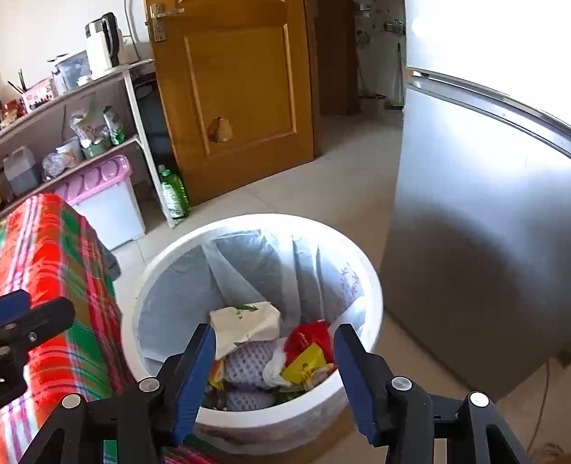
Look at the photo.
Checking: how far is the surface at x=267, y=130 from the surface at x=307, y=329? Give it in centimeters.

about 121.6cm

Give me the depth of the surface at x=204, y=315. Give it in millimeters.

about 338mm

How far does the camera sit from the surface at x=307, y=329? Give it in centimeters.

about 33.6cm

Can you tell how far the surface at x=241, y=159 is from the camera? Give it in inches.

about 52.9in

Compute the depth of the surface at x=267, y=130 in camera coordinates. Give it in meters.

about 1.358m

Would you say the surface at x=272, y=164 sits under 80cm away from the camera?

no

